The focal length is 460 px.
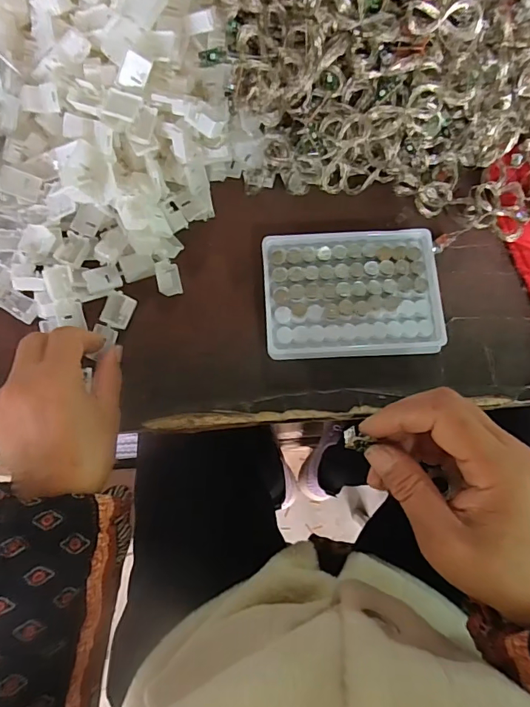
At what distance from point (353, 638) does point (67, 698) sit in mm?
171

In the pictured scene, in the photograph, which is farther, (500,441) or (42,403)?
(42,403)

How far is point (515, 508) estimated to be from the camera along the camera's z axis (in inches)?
8.59

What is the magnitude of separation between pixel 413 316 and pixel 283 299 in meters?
0.098

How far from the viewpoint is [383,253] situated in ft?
1.148

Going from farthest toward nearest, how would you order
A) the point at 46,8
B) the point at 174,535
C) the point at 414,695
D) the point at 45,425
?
the point at 174,535 > the point at 46,8 > the point at 45,425 > the point at 414,695

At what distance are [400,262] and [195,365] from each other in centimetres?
17.6

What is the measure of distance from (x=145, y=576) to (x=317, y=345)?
0.303 m

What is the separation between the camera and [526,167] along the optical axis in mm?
377

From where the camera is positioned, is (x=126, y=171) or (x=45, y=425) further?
(x=126, y=171)

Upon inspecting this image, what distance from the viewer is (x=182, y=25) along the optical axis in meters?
0.337

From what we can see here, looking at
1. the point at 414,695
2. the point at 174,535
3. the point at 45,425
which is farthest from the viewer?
the point at 174,535

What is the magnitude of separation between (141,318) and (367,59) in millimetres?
246

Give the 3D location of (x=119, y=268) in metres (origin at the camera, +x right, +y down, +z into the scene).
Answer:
(-0.115, -0.067, 0.365)

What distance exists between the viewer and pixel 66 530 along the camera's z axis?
0.847 feet

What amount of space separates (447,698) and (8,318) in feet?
1.219

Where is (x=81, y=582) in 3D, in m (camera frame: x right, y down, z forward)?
(-0.106, 0.132, 0.266)

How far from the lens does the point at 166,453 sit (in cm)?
48.3

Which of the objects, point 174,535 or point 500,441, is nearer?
point 500,441

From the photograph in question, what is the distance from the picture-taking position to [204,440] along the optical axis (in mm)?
489

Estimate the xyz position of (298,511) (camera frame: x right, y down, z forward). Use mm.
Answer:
(74, 348, 1011)

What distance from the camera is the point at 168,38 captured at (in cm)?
32.3

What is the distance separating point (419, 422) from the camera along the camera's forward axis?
233 mm
